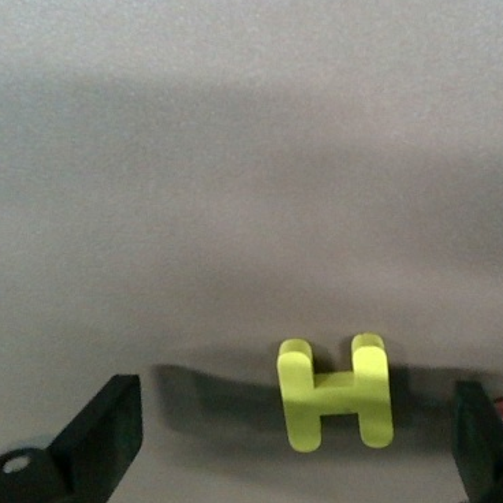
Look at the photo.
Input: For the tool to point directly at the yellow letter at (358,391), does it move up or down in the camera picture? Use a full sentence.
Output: To face the yellow letter at (358,391) head-on, the arm should shift in its camera frame up.
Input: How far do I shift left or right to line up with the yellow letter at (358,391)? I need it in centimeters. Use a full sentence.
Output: The lateral offset of the yellow letter at (358,391) from the gripper fingertips is 1.8 cm right.
